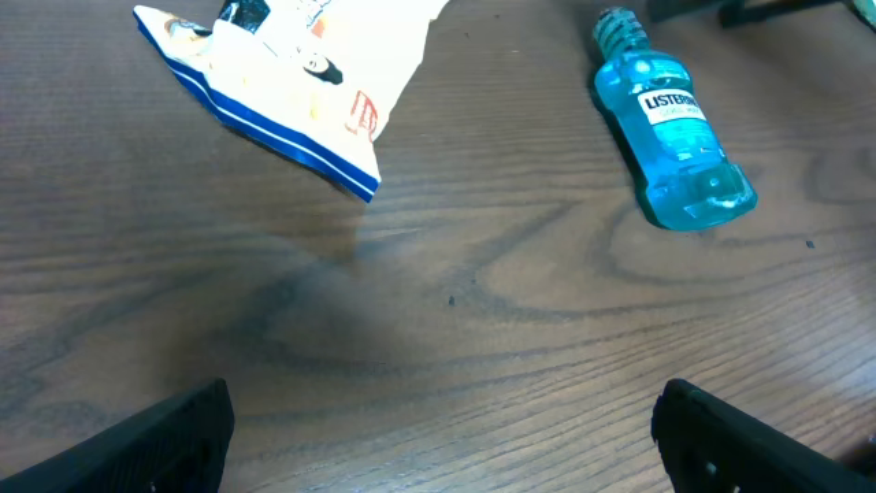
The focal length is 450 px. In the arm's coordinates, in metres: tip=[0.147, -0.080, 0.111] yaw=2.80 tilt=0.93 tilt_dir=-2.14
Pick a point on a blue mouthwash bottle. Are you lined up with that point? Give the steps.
Blue mouthwash bottle: pixel (698, 191)
Spot straight below the gripper: (362, 430)
Offset right in the picture ~ 0.189 m
Offset up in the picture ~ 0.138 m
Picture right, in the arm's axes = (cos(yaw), sin(yaw)) = (cos(2.80), sin(2.80)) = (-0.942, 0.335)
Picture up, in the arm's axes = (-sin(yaw), cos(yaw)) = (-0.335, -0.942)
Move = offset right * picture right + offset up * picture up = 0.189 * (-0.942, 0.335) + 0.138 * (-0.335, -0.942) = (-0.224, -0.067) m
Target = tip + move = (0.147, -0.080) + (-0.224, -0.067) = (-0.077, -0.147) m
Length of the move = sqrt((-0.224)**2 + (-0.067)**2) = 0.234 m
Lined up (within 0.02 m)? 0.234 >= 0.02, so no
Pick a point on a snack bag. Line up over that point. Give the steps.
Snack bag: pixel (299, 67)
Spot straight below the gripper: (362, 430)
Offset right in the picture ~ -0.050 m
Offset up in the picture ~ 0.152 m
Picture right, in the arm's axes = (cos(yaw), sin(yaw)) = (cos(2.80), sin(2.80)) = (-0.942, 0.335)
Picture up, in the arm's axes = (-sin(yaw), cos(yaw)) = (-0.335, -0.942)
Move = offset right * picture right + offset up * picture up = -0.050 * (-0.942, 0.335) + 0.152 * (-0.335, -0.942) = (-0.004, -0.160) m
Target = tip + move = (0.147, -0.080) + (-0.004, -0.160) = (0.143, -0.240) m
Length of the move = sqrt((-0.004)**2 + (-0.160)**2) = 0.160 m
Lined up already (within 0.02 m)? 0.160 >= 0.02, so no
